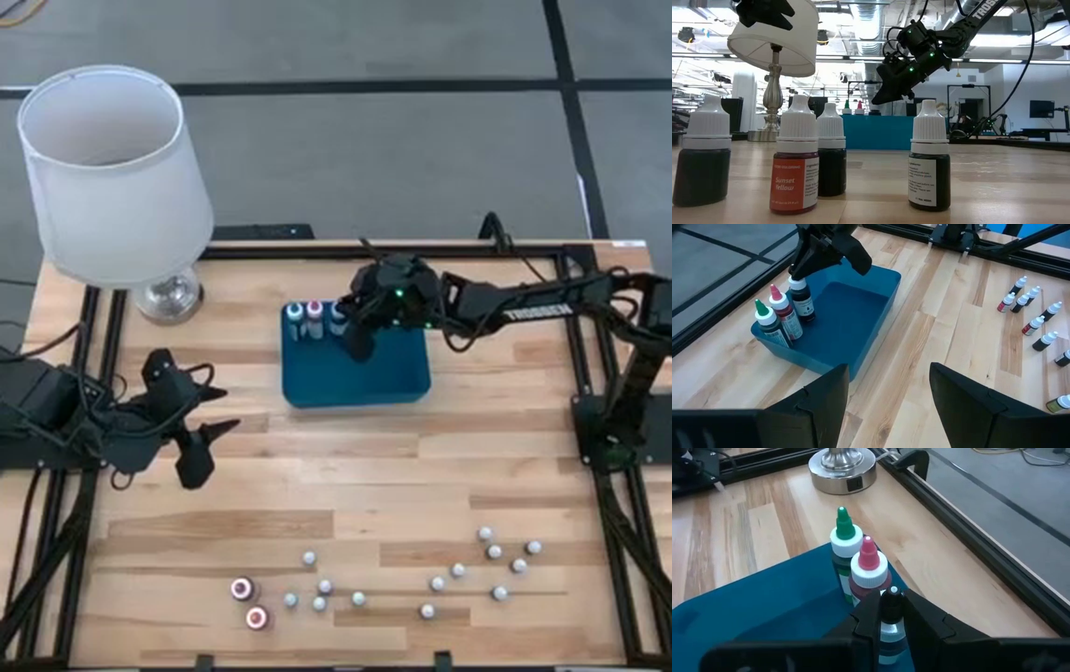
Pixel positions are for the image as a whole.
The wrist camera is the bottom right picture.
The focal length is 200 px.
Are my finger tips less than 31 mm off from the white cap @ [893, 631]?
Yes.
